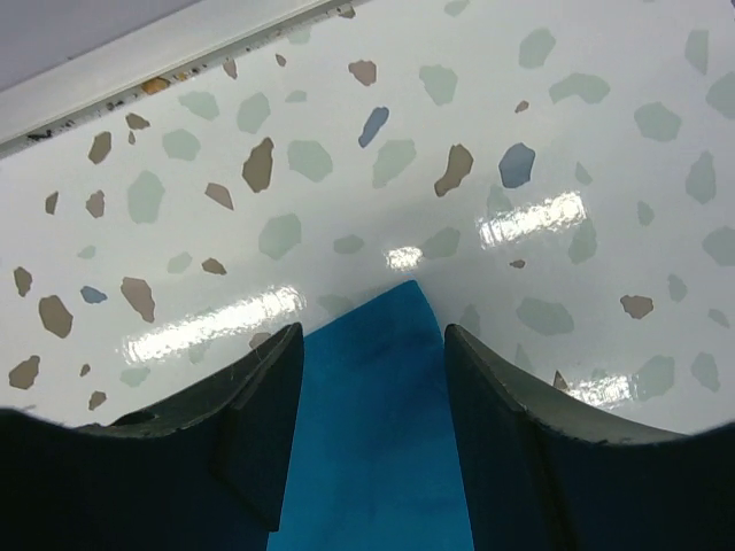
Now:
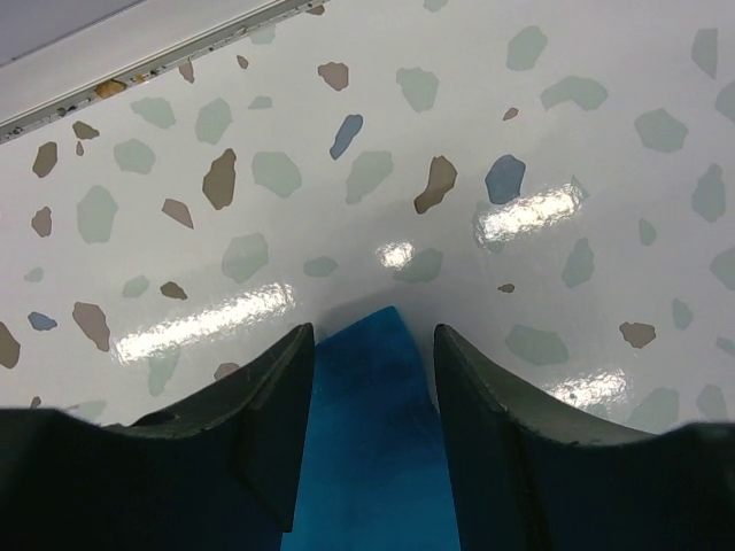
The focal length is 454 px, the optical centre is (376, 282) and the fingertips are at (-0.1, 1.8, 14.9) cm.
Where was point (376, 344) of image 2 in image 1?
[398, 314]
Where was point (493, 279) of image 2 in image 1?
[505, 255]
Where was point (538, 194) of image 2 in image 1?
[546, 179]
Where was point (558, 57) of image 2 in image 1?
[565, 56]
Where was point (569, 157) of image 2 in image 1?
[574, 146]
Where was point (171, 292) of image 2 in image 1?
[212, 267]
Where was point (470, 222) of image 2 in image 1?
[484, 203]
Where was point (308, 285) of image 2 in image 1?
[337, 261]
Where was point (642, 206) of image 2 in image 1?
[641, 189]
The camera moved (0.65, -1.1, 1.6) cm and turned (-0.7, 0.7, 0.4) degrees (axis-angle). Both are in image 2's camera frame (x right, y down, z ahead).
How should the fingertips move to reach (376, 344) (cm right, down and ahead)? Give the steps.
In image 1: (398, 314)
Lens distortion: small
Without the rotation = (398, 314) rotated by (0.7, -0.7, -0.4) degrees = (393, 308)
Parallax in y = 308 - 344 = -36 px
Pixels from centre = 308 - 282 = 26 px
Depth = (focal length * move down - pixels from centre * move ahead) / parallax = (454 * (-1.1) - 26 * 1.6) / (-36) = (-499.4 - 41.6) / (-36) = -541 / (-36) = 15.0 cm
Right of the camera = (x - centre x) * depth / focal length = (376 - 376) * 15.0 / 454 = 0.0 cm
Down from the camera = (y - centre y) * depth / focal length = (344 - 282) * 15.0 / 454 = 2.0 cm
From the fingertips = (right, down, depth) - fingertips = (0.0, 2.0, 15.0) - (-0.1, 1.8, 14.9) = (0.1, 0.2, 0.1) cm
Between the fingers? yes
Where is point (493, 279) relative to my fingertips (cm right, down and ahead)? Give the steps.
In image 1: (505, 255)
Lens distortion: small
Without the rotation = (505, 255) rotated by (0.7, -0.7, -0.4) degrees = (499, 249)
Parallax in y = 249 - 279 = -30 px
Pixels from centre = 249 - 282 = -33 px
Depth = (focal length * move down - pixels from centre * move ahead) / parallax = (454 * (-1.1) - (-33) * 1.6) / (-30) = (-499.4 - (-52.8)) / (-30) = -446.6 / (-30) = 14.9 cm
Right of the camera = (x - centre x) * depth / focal length = (493 - 376) * 14.9 / 454 = 3.8 cm
Down from the camera = (y - centre y) * depth / focal length = (279 - 282) * 14.9 / 454 = -0.1 cm
From the fingertips = (right, down, depth) - fingertips = (3.8, -0.1, 14.9) - (-0.1, 1.8, 14.9) = (3.9, -1.9, 0.0) cm
Between the fingers? maybe
